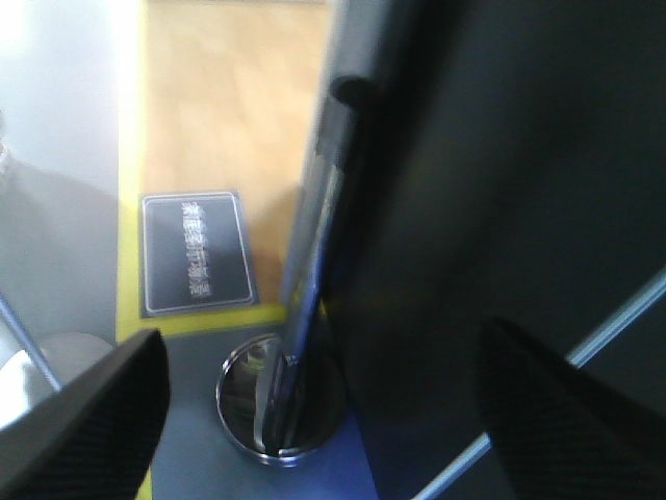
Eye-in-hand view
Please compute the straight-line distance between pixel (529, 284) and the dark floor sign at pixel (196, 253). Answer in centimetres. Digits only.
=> 111.8
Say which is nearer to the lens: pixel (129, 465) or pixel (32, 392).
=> pixel (129, 465)
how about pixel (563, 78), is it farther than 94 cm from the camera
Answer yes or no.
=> no
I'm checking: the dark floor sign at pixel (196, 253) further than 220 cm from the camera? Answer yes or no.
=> no
